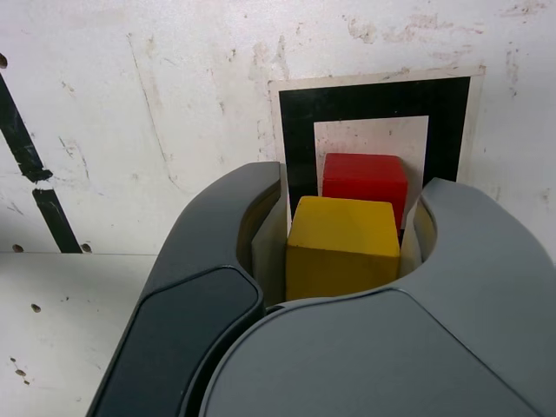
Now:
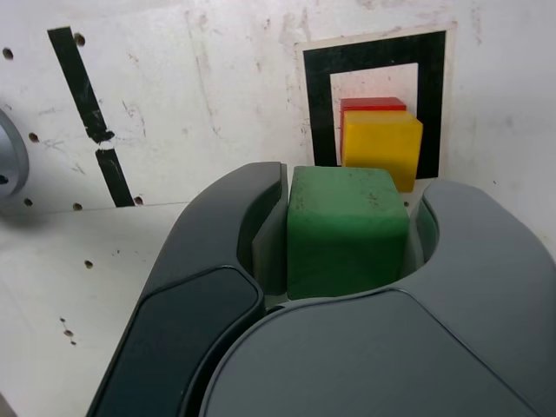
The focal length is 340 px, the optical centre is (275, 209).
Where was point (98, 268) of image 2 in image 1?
[47, 313]
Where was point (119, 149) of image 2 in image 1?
[59, 191]
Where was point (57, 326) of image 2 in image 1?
[8, 365]
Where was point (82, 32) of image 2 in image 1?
[3, 52]
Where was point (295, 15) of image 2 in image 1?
[269, 45]
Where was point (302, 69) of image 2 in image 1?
[278, 114]
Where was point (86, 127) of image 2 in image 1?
[19, 163]
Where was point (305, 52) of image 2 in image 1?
[281, 93]
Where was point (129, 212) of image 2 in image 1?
[77, 259]
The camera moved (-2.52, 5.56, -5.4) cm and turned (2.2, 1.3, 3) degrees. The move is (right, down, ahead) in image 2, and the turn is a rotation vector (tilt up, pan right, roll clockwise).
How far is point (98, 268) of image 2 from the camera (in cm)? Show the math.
In image 1: (47, 313)
Lens distortion: small
With the camera's turn undone = (47, 313) rotated by (-2.2, -1.3, -3) degrees = (39, 342)
Disparity in y = 342 - 268 = 74 px
Pixels from centre = 342 - 209 = 133 px
Depth = (focal length × move down - pixels from centre × move ahead) / disparity = (340 × 5.56 - 133 × (-5.4)) / 74 = (1890.4 - (-718.2)) / 74 = 2608.6 / 74 = 35.3 cm
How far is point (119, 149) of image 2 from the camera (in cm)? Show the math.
In image 1: (59, 191)
Lens distortion: small
With the camera's turn undone = (59, 191) rotated by (-2.2, -1.3, -3) degrees = (48, 216)
Disparity in x = 48 - 119 = -71 px
Pixels from centre = 48 - 275 = -227 px
Depth = (focal length × move right - pixels from centre × move ahead) / disparity = (340 × (-2.52) - (-227) × (-5.4)) / (-71) = (-856.8 - 1225.8) / (-71) = -2082.6 / (-71) = 29.3 cm
